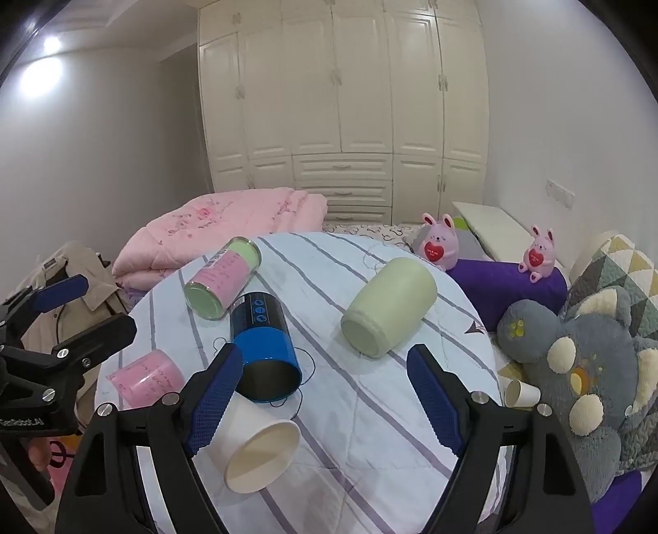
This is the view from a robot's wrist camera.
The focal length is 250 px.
Q: How far does the camera sit from point 389,112?
A: About 5.0 feet.
Q: What's the range from the camera to point 181,315?
A: About 1.1 feet.
Q: Check whether the distance from the camera to point 407,311 is below 0.4 feet. (yes/no)
A: No.
Q: What distance separates point 503,153 from the camera?
A: About 4.2 feet.
